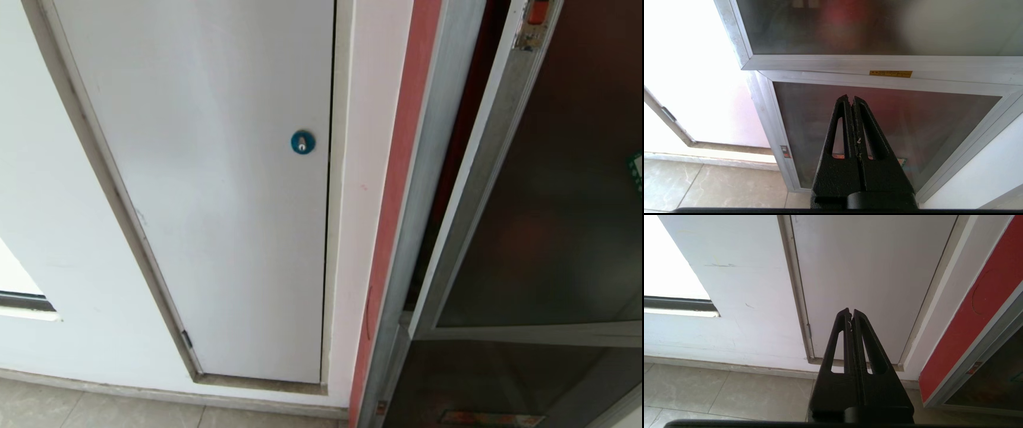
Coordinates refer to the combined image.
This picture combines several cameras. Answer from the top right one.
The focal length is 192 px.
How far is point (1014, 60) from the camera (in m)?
0.360
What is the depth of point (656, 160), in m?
1.236
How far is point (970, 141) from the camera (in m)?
0.538
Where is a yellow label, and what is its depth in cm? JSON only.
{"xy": [890, 73], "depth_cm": 40.0}
